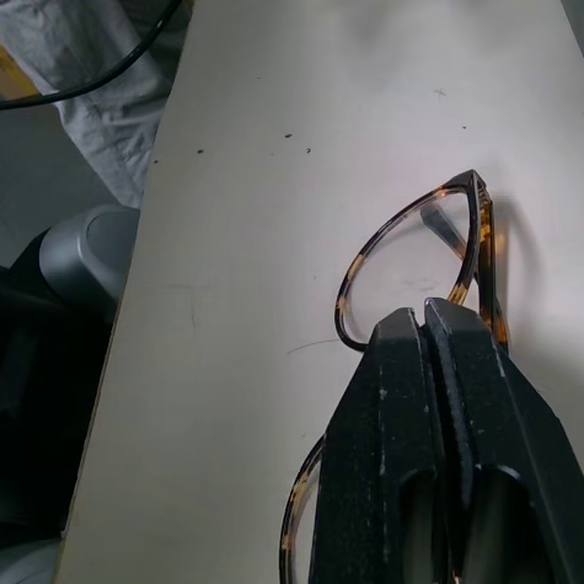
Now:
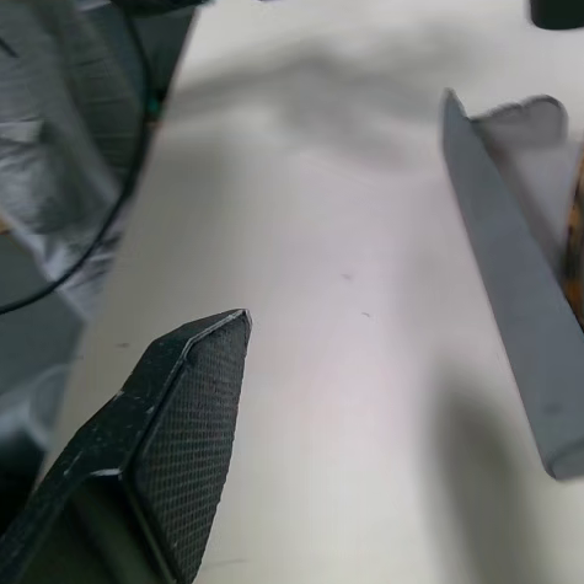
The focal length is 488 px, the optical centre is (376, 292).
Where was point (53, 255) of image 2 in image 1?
[74, 116]
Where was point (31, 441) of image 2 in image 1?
[89, 272]
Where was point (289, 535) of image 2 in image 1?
hidden
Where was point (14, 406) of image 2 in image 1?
[67, 239]
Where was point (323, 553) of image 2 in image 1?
hidden
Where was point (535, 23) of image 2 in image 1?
out of view
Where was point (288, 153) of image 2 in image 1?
out of view
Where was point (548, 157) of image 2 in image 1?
out of view
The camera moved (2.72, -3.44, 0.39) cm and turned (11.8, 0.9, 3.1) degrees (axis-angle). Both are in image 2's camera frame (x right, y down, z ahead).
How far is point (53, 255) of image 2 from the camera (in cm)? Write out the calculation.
In image 1: (74, 116)
Lens distortion: too large to triangulate
Estimated depth ≈ 81.7 cm
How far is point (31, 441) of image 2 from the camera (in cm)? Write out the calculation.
In image 1: (89, 272)
Lens distortion: too large to triangulate
Estimated depth ≈ 31.7 cm
